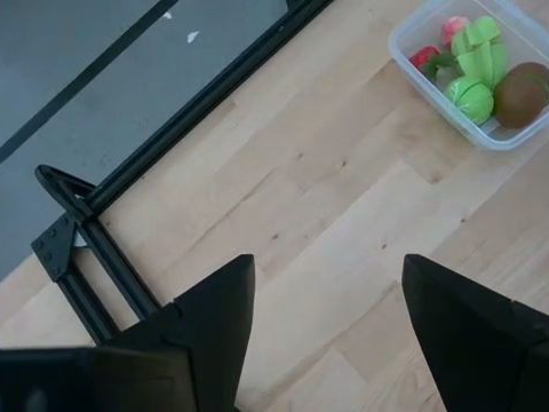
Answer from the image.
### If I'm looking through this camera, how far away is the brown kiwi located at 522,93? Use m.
0.337 m

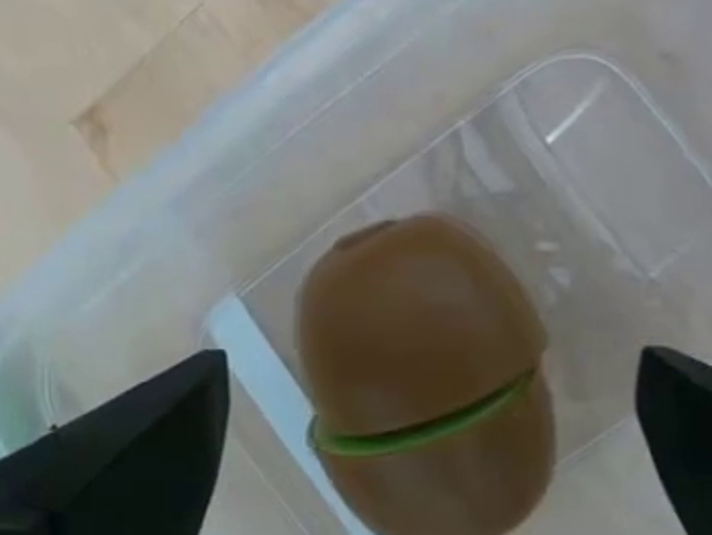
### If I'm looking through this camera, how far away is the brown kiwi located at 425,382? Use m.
0.112 m

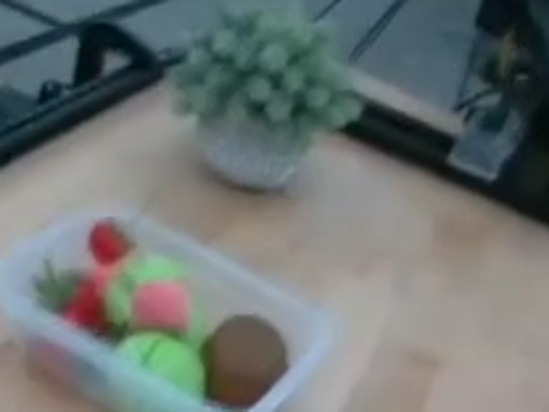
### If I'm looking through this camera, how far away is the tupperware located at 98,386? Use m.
0.454 m

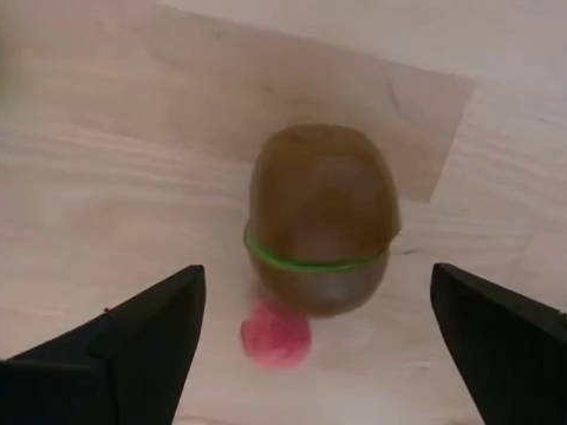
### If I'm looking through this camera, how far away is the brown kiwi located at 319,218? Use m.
0.110 m

